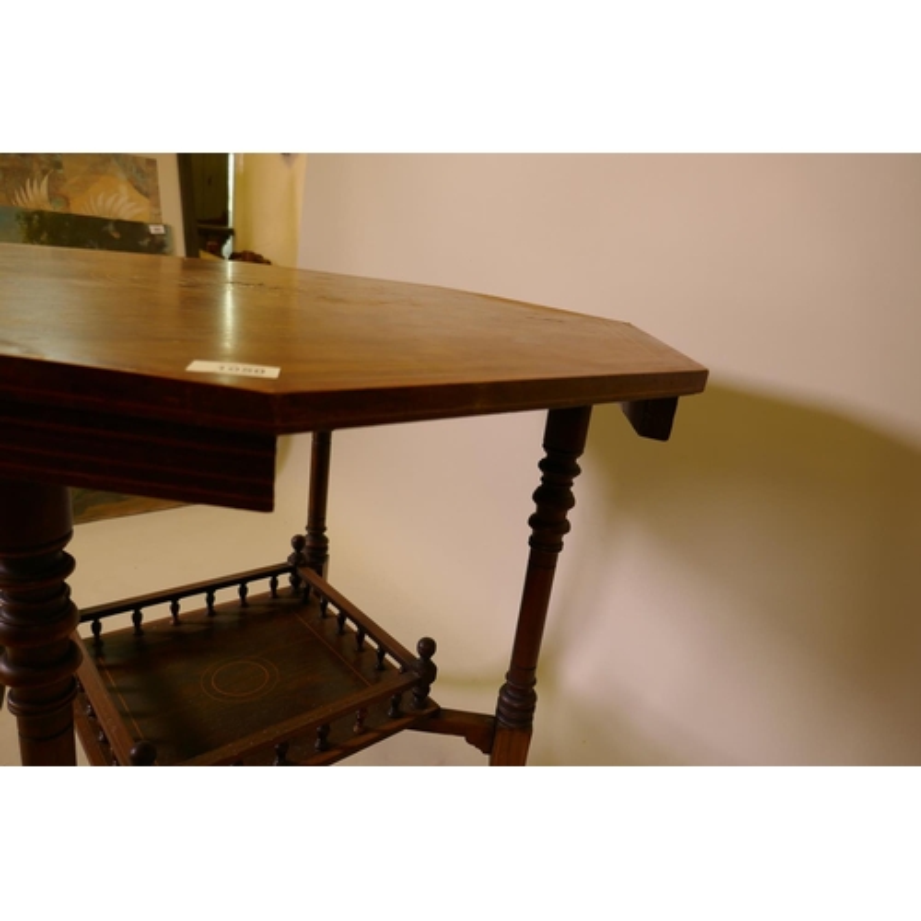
How far is the lower shelf seen at column 249, row 684 from where the picture was taken in cm?
It's roughly 89.8cm from the lens.

How wide do my fingers need to spread to hold the carved bracket under tabletop seen at column 652, row 417 in cm?
Best guess: 4.0cm.

Which would the camera see as farther away: the slender table leg seen at column 538, row 581 or the white paper label seen at column 234, row 369?
It's the slender table leg.

How long is the white paper label seen at column 234, row 369 in actual size in cm?
I'd guess 5.3cm.

How long is it, the lower shelf seen at column 249, row 684 in cm?
It comes to about 36.0cm.

